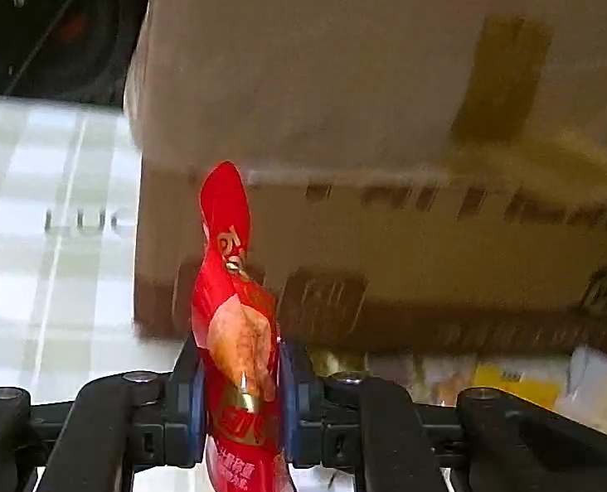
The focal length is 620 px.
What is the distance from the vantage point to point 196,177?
21.7 centimetres

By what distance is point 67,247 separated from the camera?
12.10 inches

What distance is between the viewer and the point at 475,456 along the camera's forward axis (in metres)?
0.084

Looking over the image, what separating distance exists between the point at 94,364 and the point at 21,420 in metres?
0.181

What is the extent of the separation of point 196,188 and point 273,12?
7.0 cm

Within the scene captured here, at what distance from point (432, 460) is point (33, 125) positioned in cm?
39.1

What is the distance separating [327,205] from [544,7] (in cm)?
10.6

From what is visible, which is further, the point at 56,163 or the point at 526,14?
the point at 56,163

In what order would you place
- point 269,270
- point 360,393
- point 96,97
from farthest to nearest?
point 96,97 → point 269,270 → point 360,393

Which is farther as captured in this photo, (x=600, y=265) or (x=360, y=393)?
(x=600, y=265)

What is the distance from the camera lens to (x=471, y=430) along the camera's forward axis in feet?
0.287

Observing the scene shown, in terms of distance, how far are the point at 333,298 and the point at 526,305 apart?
0.096 m

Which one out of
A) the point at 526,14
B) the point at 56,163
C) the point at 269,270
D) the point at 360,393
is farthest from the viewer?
the point at 56,163

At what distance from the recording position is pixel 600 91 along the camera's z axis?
0.659ft

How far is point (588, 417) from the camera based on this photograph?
0.260 metres

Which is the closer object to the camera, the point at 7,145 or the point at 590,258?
the point at 590,258

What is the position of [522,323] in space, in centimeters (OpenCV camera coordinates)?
(10.8, 3.9, 28.7)

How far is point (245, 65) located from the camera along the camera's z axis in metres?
0.194

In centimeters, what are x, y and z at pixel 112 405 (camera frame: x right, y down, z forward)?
(-2.8, 2.4, 8.7)

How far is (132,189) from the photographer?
357 millimetres

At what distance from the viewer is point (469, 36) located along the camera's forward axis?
18.6 centimetres

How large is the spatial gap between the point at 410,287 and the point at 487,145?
0.250ft

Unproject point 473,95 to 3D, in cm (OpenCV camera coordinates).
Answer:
(5.8, -5.0, 19.9)
